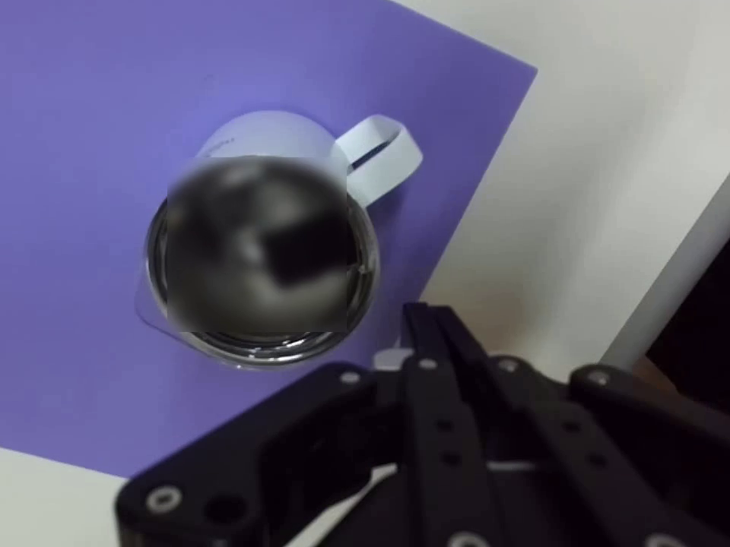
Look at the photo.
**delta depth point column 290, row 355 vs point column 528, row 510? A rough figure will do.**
135 mm

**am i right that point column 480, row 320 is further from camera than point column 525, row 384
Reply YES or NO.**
YES

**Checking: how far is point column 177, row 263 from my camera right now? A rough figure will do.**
202 mm

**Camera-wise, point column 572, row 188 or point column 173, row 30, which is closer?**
point column 173, row 30

